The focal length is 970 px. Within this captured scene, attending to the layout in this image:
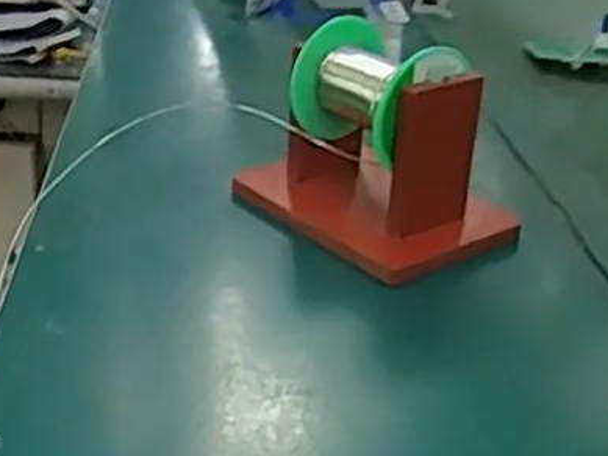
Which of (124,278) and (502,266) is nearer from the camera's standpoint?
(124,278)

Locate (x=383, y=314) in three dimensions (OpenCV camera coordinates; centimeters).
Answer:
(3.9, 4.2, 47.0)

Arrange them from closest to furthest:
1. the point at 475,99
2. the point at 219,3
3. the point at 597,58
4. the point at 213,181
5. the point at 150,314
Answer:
the point at 150,314, the point at 475,99, the point at 213,181, the point at 597,58, the point at 219,3

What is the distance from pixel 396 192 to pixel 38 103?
0.637 metres

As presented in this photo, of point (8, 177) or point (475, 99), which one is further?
point (8, 177)

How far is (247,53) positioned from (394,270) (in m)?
0.527

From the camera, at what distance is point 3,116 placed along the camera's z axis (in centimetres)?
104.5

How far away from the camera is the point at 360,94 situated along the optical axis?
531mm

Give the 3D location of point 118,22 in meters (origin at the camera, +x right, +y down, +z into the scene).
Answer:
(-0.193, -0.213, 1.012)

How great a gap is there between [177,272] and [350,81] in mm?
144

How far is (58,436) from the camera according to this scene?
0.361 m

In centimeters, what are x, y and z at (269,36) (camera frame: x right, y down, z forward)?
(-3.3, -18.5, 94.9)

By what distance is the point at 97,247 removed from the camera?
0.508 metres

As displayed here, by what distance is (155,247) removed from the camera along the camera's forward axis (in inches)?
19.87

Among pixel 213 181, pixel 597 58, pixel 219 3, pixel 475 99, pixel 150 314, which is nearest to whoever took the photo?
pixel 150 314

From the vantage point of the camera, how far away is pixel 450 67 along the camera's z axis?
50.0 centimetres

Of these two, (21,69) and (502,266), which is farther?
(21,69)

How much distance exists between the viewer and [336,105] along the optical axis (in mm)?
545

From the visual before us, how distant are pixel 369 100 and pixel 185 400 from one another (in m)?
0.215

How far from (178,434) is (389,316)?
0.141 m

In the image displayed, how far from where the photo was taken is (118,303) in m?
0.453

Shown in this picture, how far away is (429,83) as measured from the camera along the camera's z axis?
1.622 feet

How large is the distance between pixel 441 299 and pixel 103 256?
174 mm
